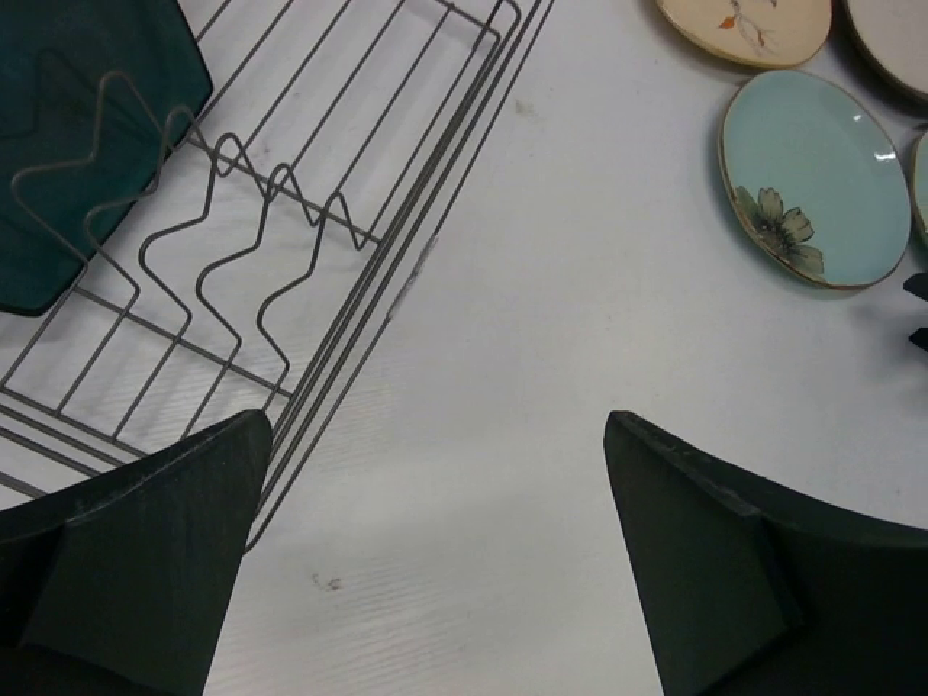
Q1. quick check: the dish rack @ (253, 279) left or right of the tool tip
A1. Left

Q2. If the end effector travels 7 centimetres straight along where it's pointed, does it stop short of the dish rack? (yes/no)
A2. Yes

